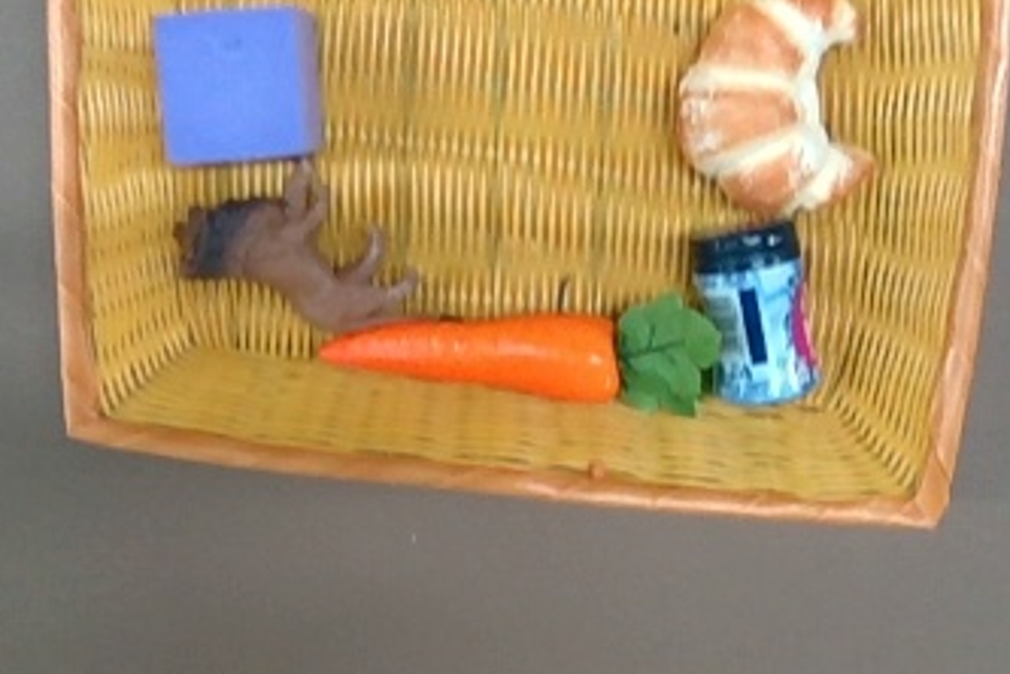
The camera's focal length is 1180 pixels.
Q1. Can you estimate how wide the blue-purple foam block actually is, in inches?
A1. 2.5

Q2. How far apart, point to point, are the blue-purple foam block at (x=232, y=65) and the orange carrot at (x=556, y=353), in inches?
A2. 7.5

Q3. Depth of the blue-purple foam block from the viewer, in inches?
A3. 19.3

